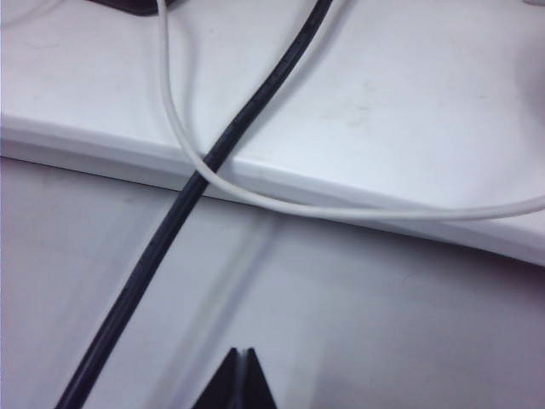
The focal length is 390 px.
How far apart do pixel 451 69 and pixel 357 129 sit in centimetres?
5.9

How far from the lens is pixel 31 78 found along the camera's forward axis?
17.7cm

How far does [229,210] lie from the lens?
0.183m

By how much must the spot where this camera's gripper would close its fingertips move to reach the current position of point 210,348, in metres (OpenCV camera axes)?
(-0.016, 0.017, 0.050)

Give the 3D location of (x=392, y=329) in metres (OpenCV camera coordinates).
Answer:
(0.043, 0.048, 0.147)

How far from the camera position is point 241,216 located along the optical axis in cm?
18.1

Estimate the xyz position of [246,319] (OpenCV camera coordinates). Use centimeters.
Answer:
(-1.2, 4.6, 15.1)

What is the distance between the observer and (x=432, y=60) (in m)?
0.177

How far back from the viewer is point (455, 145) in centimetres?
14.6

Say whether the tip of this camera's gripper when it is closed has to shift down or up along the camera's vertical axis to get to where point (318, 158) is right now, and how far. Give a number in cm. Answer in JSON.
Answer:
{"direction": "up", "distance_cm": 5.4}

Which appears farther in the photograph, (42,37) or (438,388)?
(42,37)

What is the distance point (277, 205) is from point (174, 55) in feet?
0.325

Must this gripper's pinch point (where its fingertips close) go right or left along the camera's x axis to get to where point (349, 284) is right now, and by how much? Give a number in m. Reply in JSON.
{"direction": "right", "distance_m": 0.038}

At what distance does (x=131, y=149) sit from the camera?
0.512 ft

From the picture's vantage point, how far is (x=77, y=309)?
0.155m

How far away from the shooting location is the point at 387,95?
0.163 m

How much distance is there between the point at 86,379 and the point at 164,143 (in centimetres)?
8.6

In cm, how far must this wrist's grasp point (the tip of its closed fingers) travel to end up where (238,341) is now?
5.4

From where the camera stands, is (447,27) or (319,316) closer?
(319,316)

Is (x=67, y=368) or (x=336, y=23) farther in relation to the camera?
(x=336, y=23)

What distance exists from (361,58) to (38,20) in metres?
0.170

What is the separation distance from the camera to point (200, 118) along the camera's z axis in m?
0.159

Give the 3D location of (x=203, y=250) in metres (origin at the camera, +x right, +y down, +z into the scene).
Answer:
(-0.032, 0.021, 0.169)

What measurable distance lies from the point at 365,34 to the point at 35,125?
155 mm

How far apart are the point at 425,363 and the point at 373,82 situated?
0.114 metres
